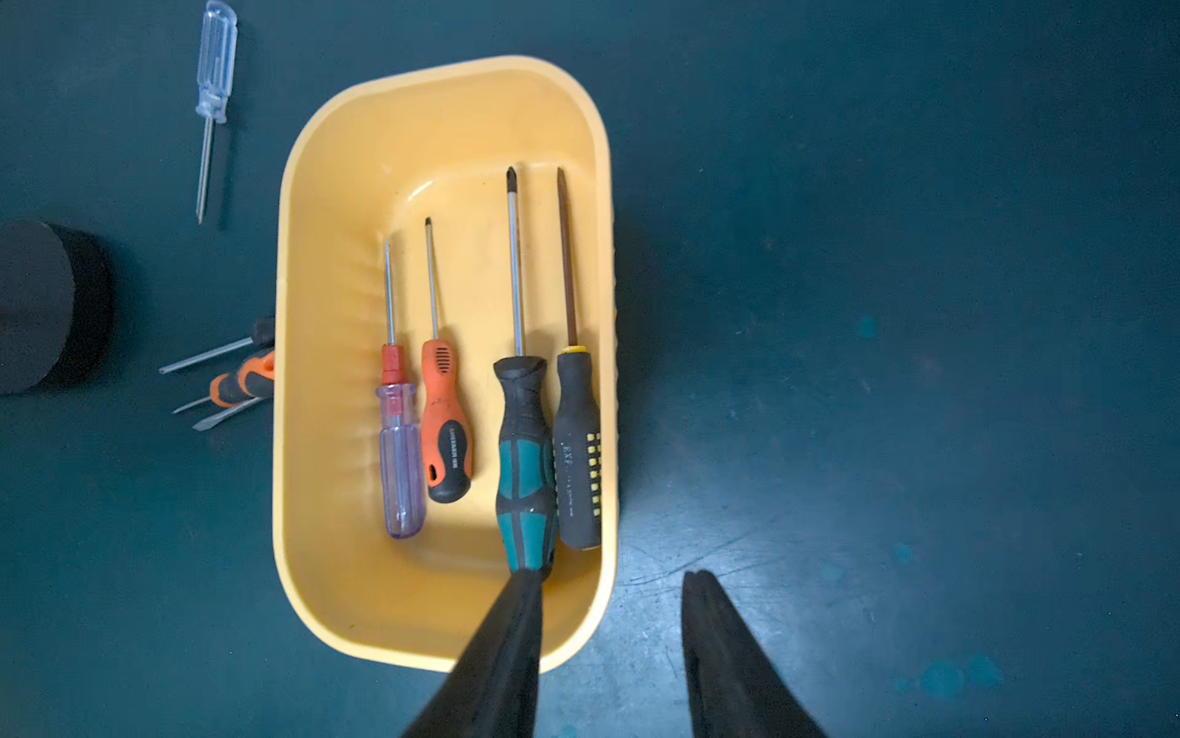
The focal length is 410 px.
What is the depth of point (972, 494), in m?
0.201
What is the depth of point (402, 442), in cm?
24.4
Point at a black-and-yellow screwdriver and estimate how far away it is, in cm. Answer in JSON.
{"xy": [575, 421], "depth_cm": 21.4}
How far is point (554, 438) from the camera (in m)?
0.218
